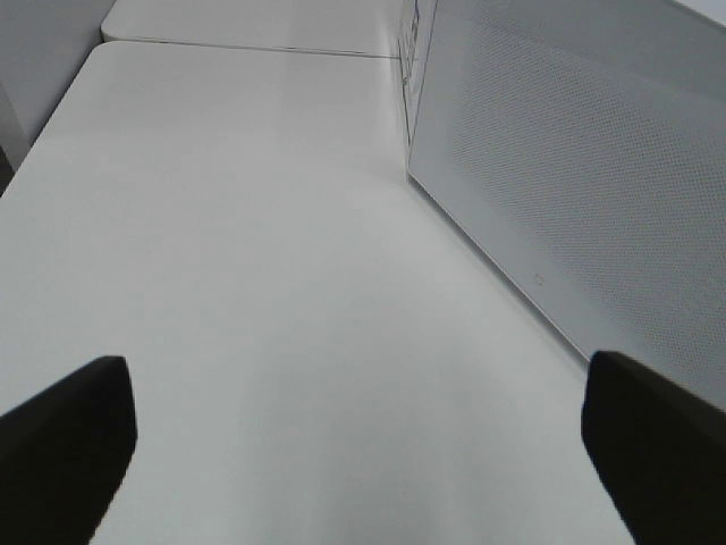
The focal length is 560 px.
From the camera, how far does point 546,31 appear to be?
31.9 centimetres

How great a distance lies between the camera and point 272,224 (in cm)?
44.8

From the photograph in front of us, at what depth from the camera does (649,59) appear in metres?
0.27

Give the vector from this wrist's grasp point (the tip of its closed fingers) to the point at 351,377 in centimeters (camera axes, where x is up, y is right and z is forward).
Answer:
(-5.1, -0.6, 23.7)

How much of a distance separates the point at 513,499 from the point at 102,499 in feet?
0.86

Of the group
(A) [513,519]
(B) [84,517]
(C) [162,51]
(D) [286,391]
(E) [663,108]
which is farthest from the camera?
(C) [162,51]

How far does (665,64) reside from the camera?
10.36 inches

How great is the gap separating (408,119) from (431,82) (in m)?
0.10

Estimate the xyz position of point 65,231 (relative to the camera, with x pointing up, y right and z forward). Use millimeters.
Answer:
(13, -226, 431)

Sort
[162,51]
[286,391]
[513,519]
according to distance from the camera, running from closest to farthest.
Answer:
[513,519], [286,391], [162,51]

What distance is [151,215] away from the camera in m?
0.45

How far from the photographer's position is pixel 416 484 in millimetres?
314

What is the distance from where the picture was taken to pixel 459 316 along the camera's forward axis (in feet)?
1.30

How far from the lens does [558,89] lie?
0.32 meters

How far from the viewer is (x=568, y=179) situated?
335 mm

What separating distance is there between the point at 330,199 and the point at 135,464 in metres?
0.25

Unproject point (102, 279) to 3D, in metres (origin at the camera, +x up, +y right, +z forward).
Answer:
(-0.023, -0.184, 0.401)

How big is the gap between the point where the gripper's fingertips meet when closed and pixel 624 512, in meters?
0.06

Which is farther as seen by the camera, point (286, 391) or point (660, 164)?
point (286, 391)

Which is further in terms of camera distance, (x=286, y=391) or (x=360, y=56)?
(x=360, y=56)

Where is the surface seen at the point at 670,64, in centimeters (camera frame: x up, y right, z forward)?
(8.5, 14.3, 26.0)

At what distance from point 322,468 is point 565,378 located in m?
0.17

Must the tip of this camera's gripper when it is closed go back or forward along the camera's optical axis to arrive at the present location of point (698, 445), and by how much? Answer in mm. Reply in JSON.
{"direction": "back", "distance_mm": 35}

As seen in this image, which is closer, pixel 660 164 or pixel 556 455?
pixel 660 164

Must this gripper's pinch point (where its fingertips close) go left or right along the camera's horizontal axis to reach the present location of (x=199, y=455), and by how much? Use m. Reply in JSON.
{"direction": "left", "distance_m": 0.091}

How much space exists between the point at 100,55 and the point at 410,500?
0.55 meters

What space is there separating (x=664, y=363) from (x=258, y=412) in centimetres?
23.3
